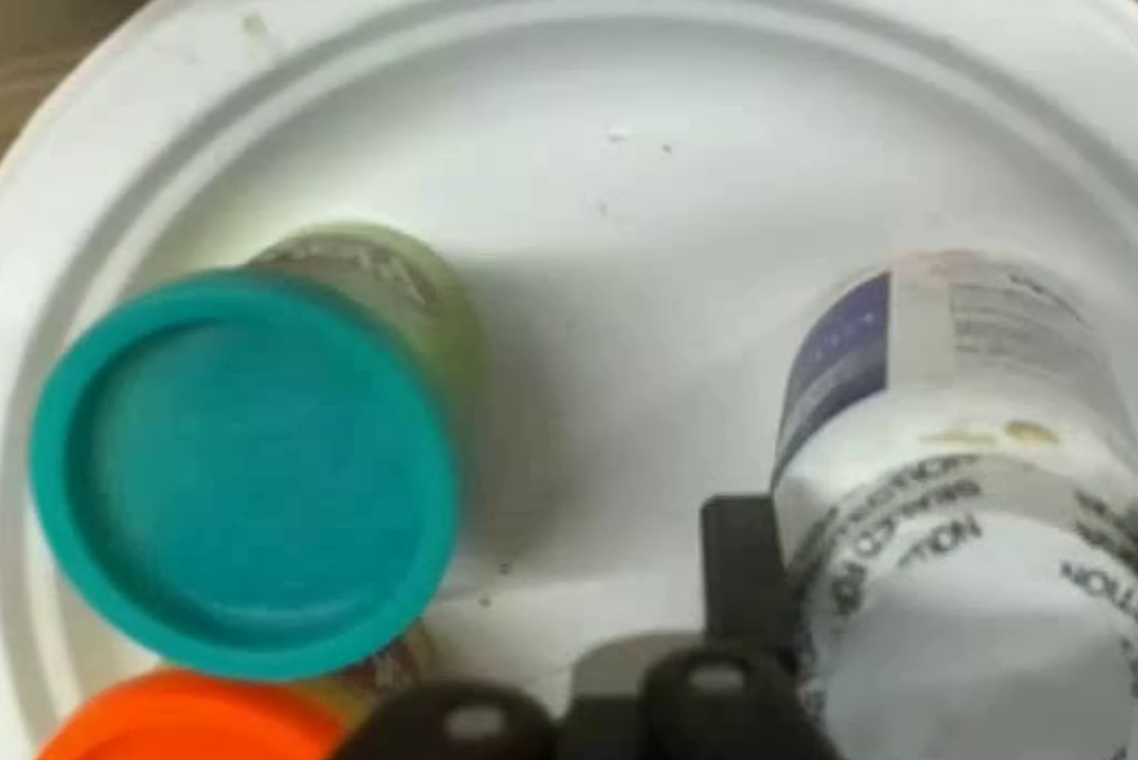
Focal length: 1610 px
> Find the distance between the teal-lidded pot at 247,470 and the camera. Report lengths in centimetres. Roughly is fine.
19 centimetres
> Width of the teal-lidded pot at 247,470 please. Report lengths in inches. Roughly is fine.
2 inches
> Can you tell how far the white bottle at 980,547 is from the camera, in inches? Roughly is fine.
6 inches
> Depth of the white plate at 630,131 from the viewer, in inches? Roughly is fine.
9 inches
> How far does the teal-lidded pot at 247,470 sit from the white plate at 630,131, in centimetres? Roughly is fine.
7 centimetres
